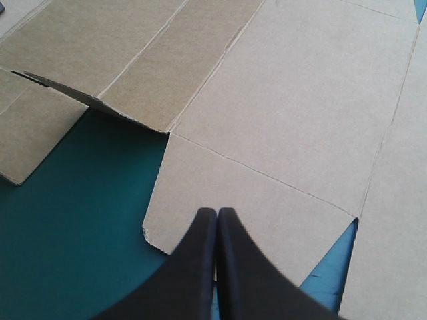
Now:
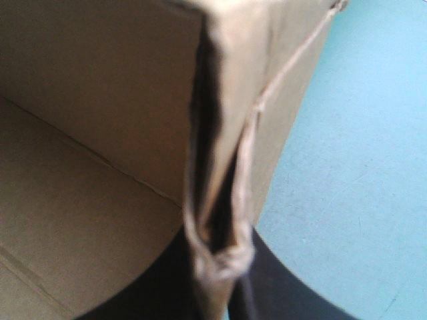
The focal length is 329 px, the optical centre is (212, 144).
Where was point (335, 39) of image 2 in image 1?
out of view
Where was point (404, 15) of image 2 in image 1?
out of view
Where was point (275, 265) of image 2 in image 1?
on the gripper
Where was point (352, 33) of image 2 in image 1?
out of view
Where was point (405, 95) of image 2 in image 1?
out of view
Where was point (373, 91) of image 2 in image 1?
out of view
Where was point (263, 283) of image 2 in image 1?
on the gripper
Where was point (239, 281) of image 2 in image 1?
on the gripper
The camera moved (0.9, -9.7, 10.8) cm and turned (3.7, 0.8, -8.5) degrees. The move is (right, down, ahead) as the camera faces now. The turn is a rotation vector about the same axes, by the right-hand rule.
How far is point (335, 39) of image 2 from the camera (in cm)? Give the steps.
In image 1: out of view, so can't triangulate
Depth ≈ 38.2 cm
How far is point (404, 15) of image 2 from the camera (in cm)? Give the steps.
In image 1: out of view, so can't triangulate
Depth ≈ 41.3 cm
